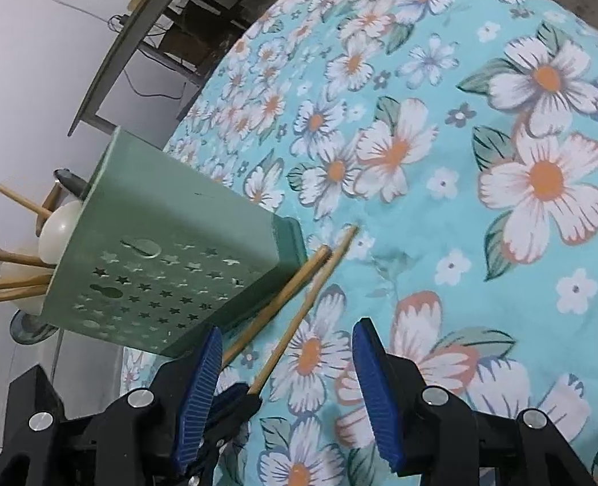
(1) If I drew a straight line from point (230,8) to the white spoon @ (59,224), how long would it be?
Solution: It comes to 187.8 cm.
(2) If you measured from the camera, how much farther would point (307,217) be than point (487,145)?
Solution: That's about 9.1 cm.
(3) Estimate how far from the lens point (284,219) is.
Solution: The depth is 25.7 cm.
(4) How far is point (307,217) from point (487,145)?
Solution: 13.2 cm or so.
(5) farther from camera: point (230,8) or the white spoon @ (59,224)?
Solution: It would be point (230,8).
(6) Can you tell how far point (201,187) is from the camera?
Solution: Close to 20.2 cm.
